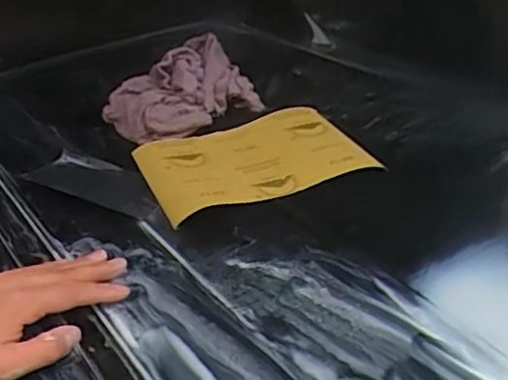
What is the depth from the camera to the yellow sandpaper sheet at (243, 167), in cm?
61.6
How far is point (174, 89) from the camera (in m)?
0.696
